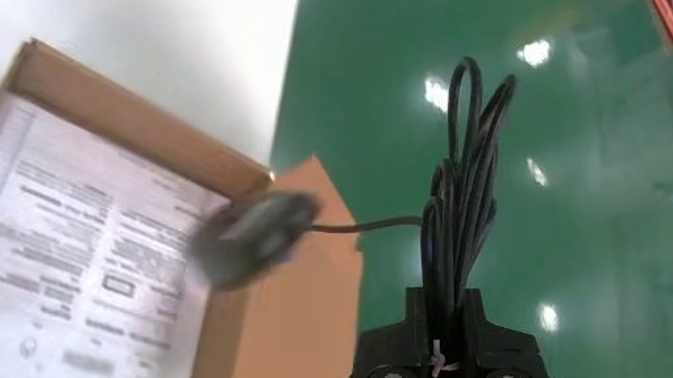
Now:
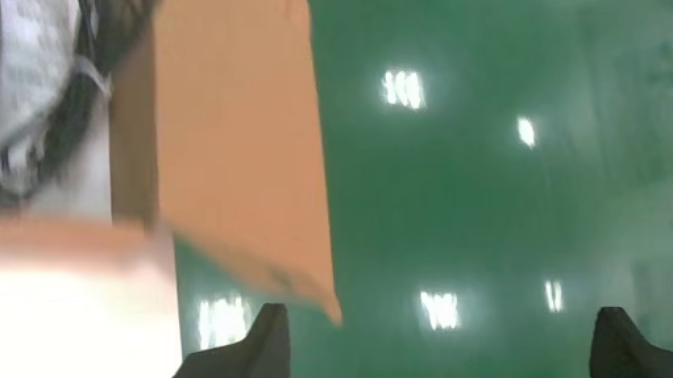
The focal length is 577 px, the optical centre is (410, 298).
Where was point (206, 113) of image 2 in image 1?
[268, 376]
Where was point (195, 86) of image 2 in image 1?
[265, 354]
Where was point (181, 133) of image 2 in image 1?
out of view
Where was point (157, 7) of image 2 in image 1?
[251, 292]
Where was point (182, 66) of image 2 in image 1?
[259, 339]
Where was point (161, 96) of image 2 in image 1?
[238, 367]
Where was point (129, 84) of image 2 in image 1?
[215, 349]
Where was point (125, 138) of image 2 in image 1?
out of view
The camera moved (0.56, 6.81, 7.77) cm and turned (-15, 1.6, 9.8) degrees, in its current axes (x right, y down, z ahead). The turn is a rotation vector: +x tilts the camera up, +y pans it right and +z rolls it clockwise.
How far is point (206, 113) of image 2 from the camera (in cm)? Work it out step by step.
Same point in image 1: (268, 376)
Lens distortion: small
With the camera's turn undone = (268, 376) rotated by (15, -1.6, -9.8) degrees = (254, 249)
Parallax in y = 249 - 113 = 136 px
Pixels from centre = 249 - 298 = -49 px
Depth = (focal length * move down - pixels from centre * move ahead) / parallax = (577 * 6.81 - (-49) * 7.77) / 136 = (3929.37 - (-380.73)) / 136 = 4310.1 / 136 = 31.7 cm
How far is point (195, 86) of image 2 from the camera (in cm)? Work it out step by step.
Same point in image 1: (265, 354)
Lens distortion: small
With the camera's turn undone = (265, 354) rotated by (15, -1.6, -9.8) degrees = (246, 228)
Parallax in y = 228 - 86 = 142 px
Pixels from centre = 228 - 298 = -70 px
Depth = (focal length * move down - pixels from centre * move ahead) / parallax = (577 * 6.81 - (-70) * 7.77) / 142 = (3929.37 - (-543.9)) / 142 = 4473.27 / 142 = 31.5 cm
